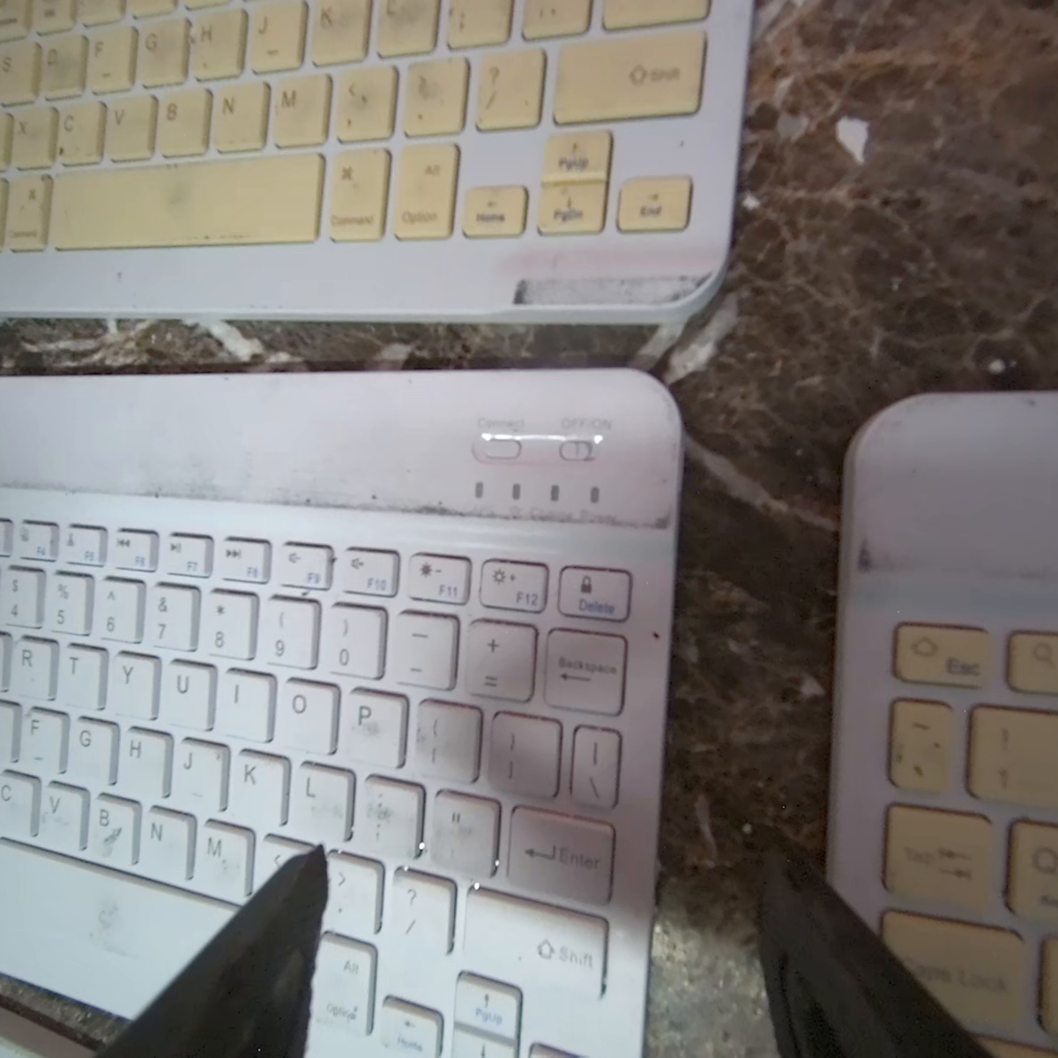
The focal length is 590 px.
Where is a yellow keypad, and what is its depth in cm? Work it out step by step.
Location: (936, 843)
Edges: (935, 902), (946, 812)
Apparent size = sqrt((946 - 935)^2 + (902 - 812)^2) = 91 px
Real size ≈ 1.5 cm
Distance from the camera = focal length * real size / apparent size = 590 * 1.5 / 91 = 9.7 cm
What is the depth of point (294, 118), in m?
0.136
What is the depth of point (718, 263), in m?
0.111
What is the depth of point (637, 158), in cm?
11.5
